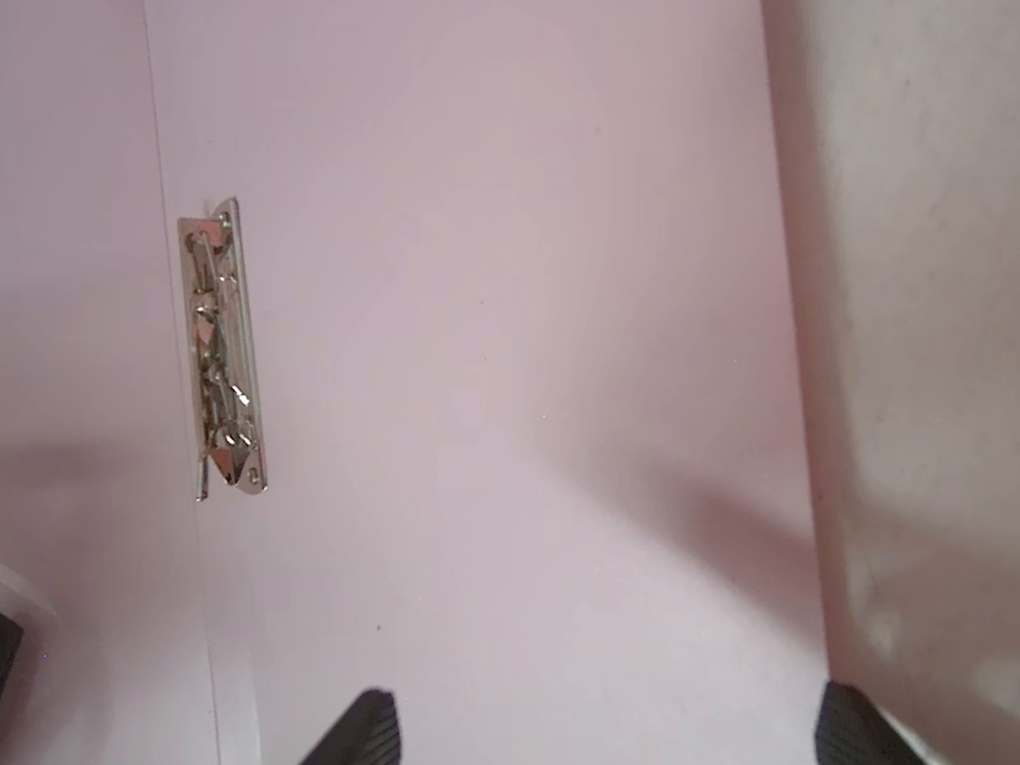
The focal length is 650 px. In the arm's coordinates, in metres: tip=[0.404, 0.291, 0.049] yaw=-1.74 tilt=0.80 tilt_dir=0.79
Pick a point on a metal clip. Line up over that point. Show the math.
Metal clip: at (208, 236)
Where the gripper would land: (699, 647)
Offset right in the image ≈ -0.210 m
Offset up in the image ≈ 0.087 m
Image right, in the arm's axes = (cos(yaw), sin(yaw)) = (cos(-1.74), sin(-1.74)) = (-0.168, -0.986)
Image up, in the arm's axes = (-sin(yaw), cos(yaw)) = (0.986, -0.168)
Move = offset right · image right + offset up · image up = -0.210 · (-0.168, -0.986) + 0.087 · (0.986, -0.168) = (0.121, 0.192) m
Target = tip + move = (0.404, 0.291) + (0.121, 0.192) = (0.525, 0.483) m
Distance to move = √(0.121² + 0.192²) = 0.227 m
Lined up before the move (within 0.02 m)? 0.227 ≥ 0.02, so no
